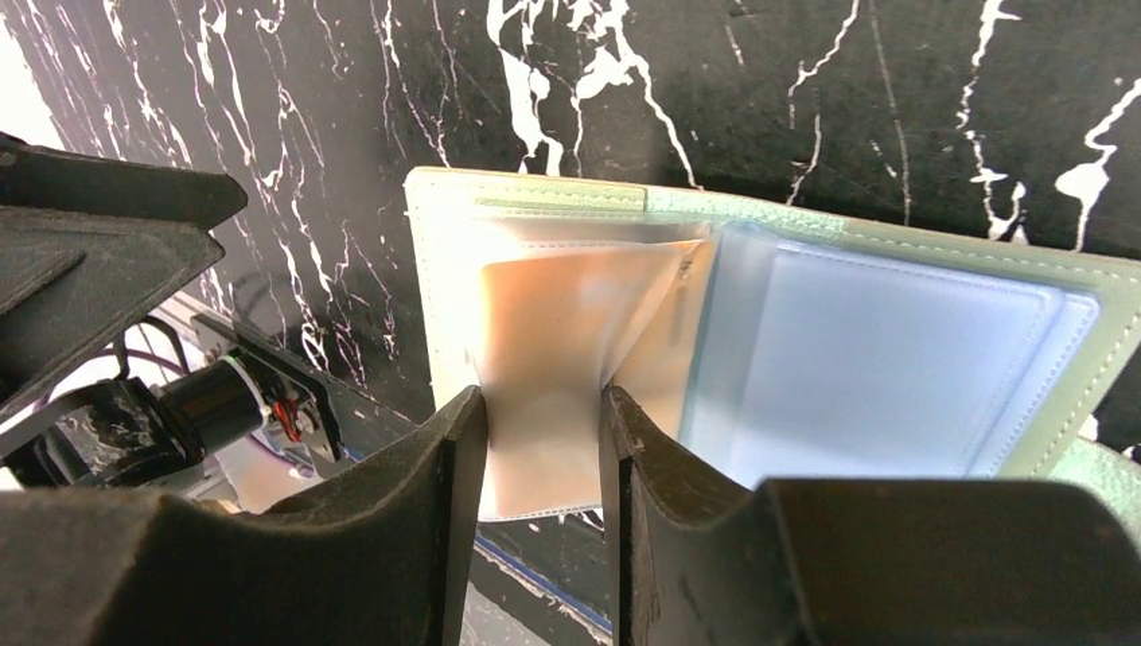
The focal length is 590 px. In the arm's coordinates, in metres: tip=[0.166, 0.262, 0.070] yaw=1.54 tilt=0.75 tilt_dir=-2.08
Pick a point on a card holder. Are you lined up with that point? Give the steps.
Card holder: at (888, 362)
Going straight down, the gripper lands at: (540, 398)
Error right in the image ~ 0.068 m
Error up in the image ~ 0.017 m
Image right, in the arm's axes = (cos(yaw), sin(yaw)) = (cos(1.54), sin(1.54)) = (0.031, 1.000)
Image up, in the arm's axes = (-sin(yaw), cos(yaw)) = (-1.000, 0.031)
Move = error right * image right + error up * image up = 0.068 * (0.031, 1.000) + 0.017 * (-1.000, 0.031) = (-0.015, 0.069) m
Goal = tip + move = (0.166, 0.262) + (-0.015, 0.069) = (0.151, 0.331) m
Length of the move = sqrt((-0.015)**2 + 0.069**2) = 0.071 m
Lined up (within 0.02 m)? 0.071 >= 0.02, so no
